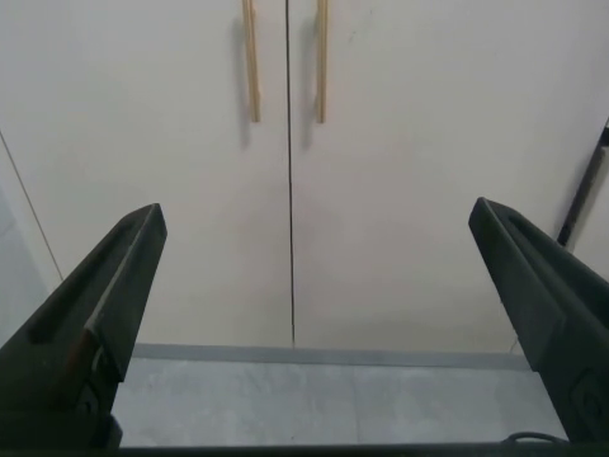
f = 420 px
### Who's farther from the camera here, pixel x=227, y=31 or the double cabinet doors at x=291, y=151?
the double cabinet doors at x=291, y=151

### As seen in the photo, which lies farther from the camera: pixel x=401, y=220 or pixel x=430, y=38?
pixel x=401, y=220

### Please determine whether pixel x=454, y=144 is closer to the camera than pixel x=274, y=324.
yes

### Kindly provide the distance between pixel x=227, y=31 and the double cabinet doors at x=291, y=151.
17.0 centimeters

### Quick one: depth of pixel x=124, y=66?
51.4 centimeters

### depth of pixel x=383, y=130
55.7 centimeters

